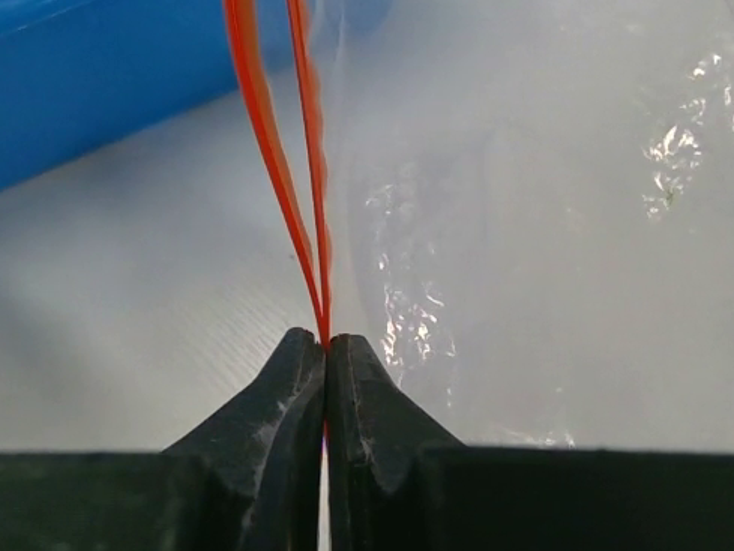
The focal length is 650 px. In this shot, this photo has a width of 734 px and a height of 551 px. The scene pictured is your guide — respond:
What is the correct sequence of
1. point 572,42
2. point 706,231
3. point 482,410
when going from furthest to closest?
point 572,42, point 706,231, point 482,410

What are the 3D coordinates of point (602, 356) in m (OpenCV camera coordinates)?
(0.110, 0.038, 0.308)

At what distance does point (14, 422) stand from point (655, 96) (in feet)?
1.255

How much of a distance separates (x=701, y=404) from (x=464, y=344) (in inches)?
4.26

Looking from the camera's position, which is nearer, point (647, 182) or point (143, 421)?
point (143, 421)

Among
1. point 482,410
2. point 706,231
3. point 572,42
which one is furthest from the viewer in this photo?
point 572,42

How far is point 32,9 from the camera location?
0.254 m

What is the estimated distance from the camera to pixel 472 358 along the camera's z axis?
0.310m

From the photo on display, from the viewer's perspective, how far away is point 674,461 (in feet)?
0.113

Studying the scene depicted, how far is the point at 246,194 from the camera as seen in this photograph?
356 millimetres

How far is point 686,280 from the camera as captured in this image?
1.061ft

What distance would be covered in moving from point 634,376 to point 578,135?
13.7 centimetres

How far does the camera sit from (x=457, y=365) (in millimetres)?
308

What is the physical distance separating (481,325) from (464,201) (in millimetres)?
70

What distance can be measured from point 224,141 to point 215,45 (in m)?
0.056

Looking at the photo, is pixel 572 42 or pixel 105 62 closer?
pixel 105 62

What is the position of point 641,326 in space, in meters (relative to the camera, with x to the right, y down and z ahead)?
(0.131, 0.024, 0.314)

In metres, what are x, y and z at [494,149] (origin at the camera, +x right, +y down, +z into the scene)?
(0.070, -0.070, 0.362)

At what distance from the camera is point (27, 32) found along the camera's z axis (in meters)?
0.269

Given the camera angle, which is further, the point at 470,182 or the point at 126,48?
the point at 470,182

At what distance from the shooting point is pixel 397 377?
30.6 centimetres

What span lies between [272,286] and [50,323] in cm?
11.7

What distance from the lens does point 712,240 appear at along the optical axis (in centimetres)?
33.2
